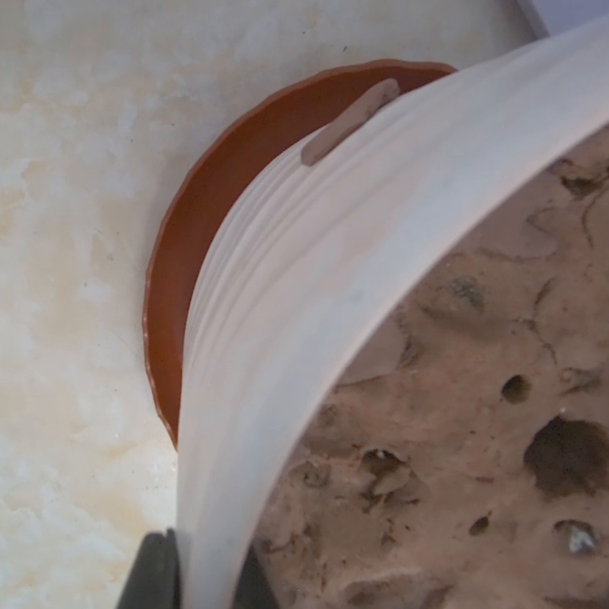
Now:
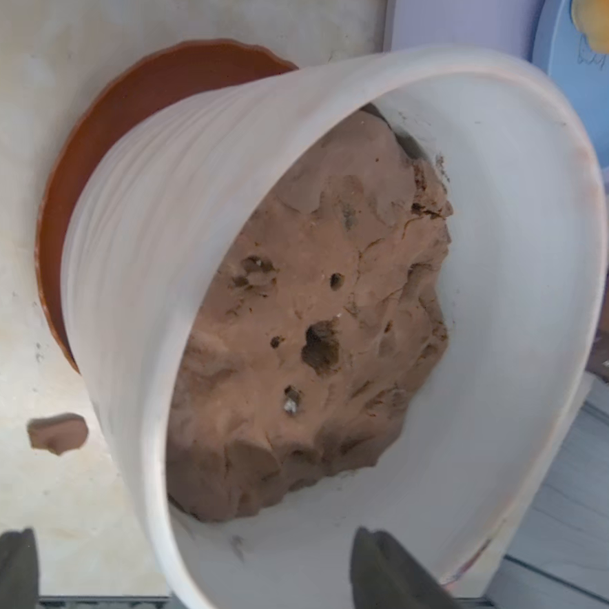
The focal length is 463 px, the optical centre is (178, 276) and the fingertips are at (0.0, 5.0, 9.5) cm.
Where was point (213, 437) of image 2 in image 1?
out of view
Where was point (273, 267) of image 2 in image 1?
[400, 459]
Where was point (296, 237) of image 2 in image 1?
[401, 412]
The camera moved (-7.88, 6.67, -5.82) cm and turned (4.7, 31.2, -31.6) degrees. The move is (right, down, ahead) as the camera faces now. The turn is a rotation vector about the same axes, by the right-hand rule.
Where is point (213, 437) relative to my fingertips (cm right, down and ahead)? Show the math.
In image 1: out of view, so can't triangulate
Estimated depth: about 19.5 cm
Right of the camera: about 1.5 cm
Down from the camera: about 6.3 cm
From the fingertips = (right, down, depth) - fingertips = (1.5, 6.3, 19.5) - (0.0, 5.0, 9.5) = (1.5, 1.3, 10.0) cm
Between the fingers? no
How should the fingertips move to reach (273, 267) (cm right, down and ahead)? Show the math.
In image 1: (400, 459)
Lens distortion: small
Without the rotation = (400, 459) rotated by (-4.7, -31.2, 31.6) degrees = (11, 516)
Parallax in x = 11 - 273 = -262 px
Pixels from centre = 11 - 178 = -167 px
Depth = (focal length * move right - pixels from centre * move ahead) / parallax = (463 * (-7.88) - (-167) * (-5.82)) / (-262) = (-3648.44 - 971.94) / (-262) = -4620.38 / (-262) = 17.6 cm
Right of the camera = (x - centre x) * depth / focal length = (273 - 178) * 17.6 / 463 = 3.6 cm
Down from the camera = (y - centre y) * depth / focal length = (267 - 276) * 17.6 / 463 = -0.3 cm
From the fingertips = (right, down, depth) - fingertips = (3.6, -0.3, 17.6) - (0.0, 5.0, 9.5) = (3.6, -5.3, 8.1) cm
Between the fingers? no
